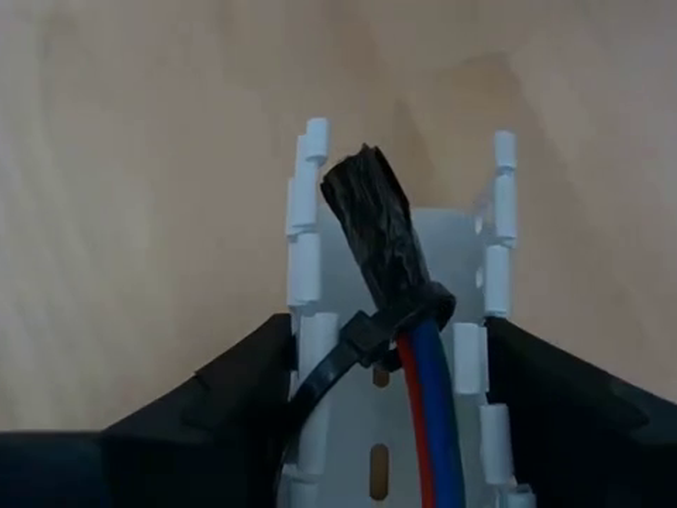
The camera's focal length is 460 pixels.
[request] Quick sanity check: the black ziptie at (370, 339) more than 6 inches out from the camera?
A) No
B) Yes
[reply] A
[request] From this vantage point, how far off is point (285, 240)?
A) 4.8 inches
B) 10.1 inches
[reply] A
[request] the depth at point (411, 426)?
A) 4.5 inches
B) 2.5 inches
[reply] A
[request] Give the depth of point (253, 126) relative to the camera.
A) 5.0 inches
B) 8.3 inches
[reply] A
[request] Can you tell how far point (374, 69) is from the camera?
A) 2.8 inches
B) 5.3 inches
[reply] B
